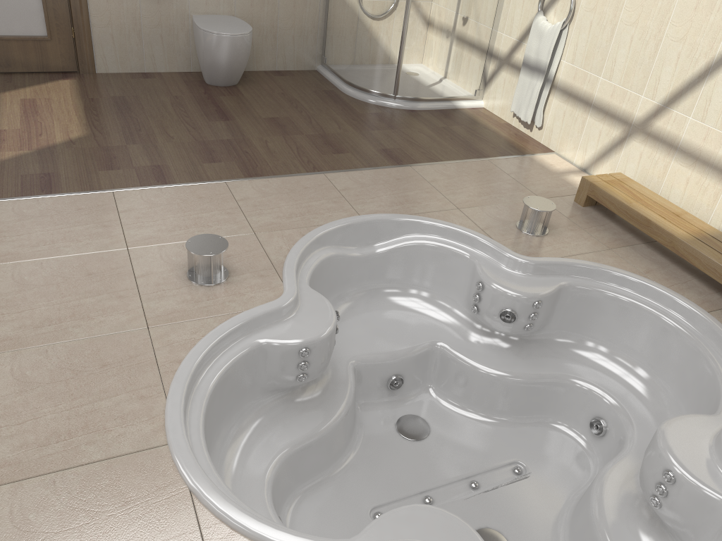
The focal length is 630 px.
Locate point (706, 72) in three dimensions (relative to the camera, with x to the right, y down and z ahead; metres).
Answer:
(1.56, -0.89, 2.82)

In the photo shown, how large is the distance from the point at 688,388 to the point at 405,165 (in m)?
1.72

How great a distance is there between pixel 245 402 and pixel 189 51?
2.90 metres

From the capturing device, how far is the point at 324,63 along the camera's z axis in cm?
458

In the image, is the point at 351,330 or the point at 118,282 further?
the point at 351,330

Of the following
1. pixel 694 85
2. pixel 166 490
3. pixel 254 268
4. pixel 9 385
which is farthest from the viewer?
pixel 694 85

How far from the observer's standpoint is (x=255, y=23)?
169 inches

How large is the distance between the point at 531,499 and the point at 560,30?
258cm

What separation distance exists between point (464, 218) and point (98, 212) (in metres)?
1.61

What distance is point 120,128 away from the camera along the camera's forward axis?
3.34 meters

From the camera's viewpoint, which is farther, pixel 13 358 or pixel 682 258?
pixel 682 258

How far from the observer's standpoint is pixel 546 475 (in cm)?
251

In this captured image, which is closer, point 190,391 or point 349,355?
point 190,391

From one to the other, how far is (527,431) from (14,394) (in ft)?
6.47

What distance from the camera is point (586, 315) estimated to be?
2697 millimetres

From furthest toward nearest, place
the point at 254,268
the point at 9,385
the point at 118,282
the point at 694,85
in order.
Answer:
the point at 694,85 > the point at 254,268 > the point at 118,282 > the point at 9,385

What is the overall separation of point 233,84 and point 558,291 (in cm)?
261

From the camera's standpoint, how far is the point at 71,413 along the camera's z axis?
1695 mm

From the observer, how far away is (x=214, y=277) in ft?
7.44

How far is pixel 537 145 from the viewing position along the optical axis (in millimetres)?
3836

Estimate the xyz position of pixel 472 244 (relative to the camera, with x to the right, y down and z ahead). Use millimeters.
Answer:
(491, -117, 2765)

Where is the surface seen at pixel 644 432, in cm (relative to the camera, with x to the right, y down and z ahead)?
(110, 63, 243)

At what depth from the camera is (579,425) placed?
8.83ft
